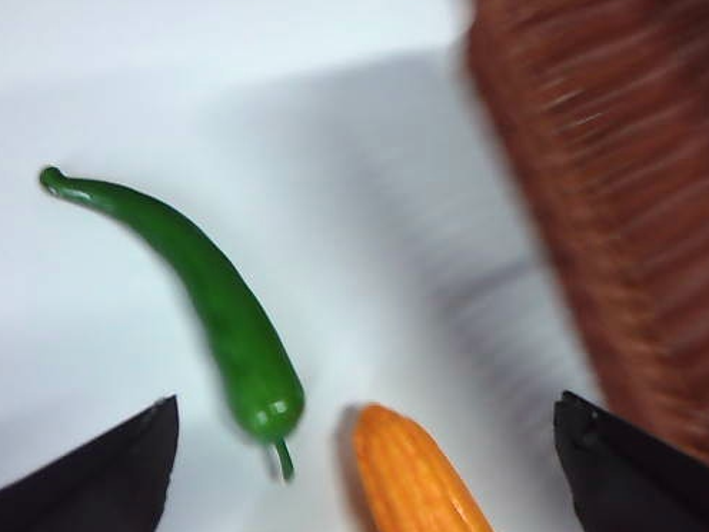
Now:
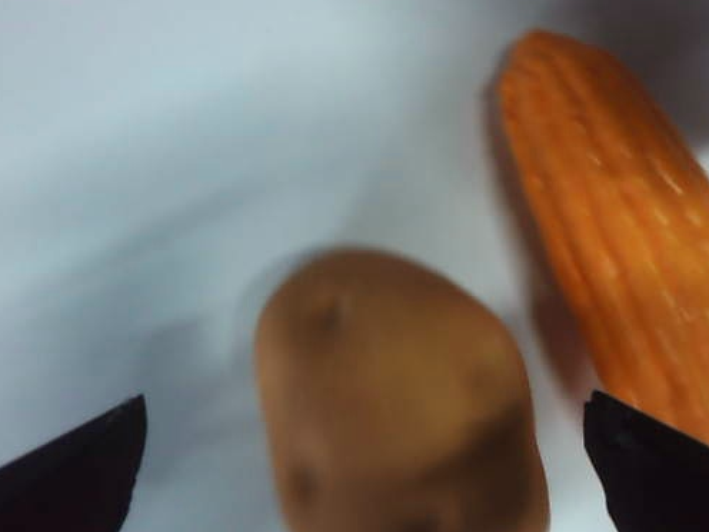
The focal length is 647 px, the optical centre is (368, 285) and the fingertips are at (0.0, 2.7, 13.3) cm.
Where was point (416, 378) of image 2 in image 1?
out of view
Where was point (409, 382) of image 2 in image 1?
out of view
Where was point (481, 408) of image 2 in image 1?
out of view
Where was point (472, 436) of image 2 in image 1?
out of view
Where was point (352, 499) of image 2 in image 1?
out of view
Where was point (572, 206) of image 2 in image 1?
[406, 526]
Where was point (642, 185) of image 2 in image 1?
[446, 514]
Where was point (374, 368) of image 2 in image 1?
out of view
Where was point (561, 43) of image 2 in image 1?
[393, 417]
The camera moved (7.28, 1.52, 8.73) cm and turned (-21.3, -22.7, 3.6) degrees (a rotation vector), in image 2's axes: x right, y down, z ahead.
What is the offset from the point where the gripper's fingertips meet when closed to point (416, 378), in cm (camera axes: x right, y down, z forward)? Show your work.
Match in image 1: out of view, so can't triangulate
Estimated depth ≈ 14.0 cm
Right of the camera = (x - centre x) × depth / focal length = (416 - 368) × 14.0 / 647 = 1.0 cm
Down from the camera = (y - centre y) × depth / focal length = (378 - 285) × 14.0 / 647 = 2.0 cm
From the fingertips = (right, down, depth) - fingertips = (1.0, 2.0, 14.0) - (0.0, 2.7, 13.3) = (1.0, -0.7, 0.7) cm
If I closed now, would that point be between the fingertips? maybe
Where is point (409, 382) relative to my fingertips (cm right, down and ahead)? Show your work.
Match in image 1: out of view, so can't triangulate
Estimated depth ≈ 14.0 cm
Right of the camera = (x - centre x) × depth / focal length = (409 - 368) × 14.0 / 647 = 0.9 cm
Down from the camera = (y - centre y) × depth / focal length = (382 - 285) × 14.0 / 647 = 2.1 cm
From the fingertips = (right, down, depth) - fingertips = (0.9, 2.1, 14.0) - (0.0, 2.7, 13.3) = (0.9, -0.6, 0.7) cm
If I closed now, would that point be between the fingertips? maybe
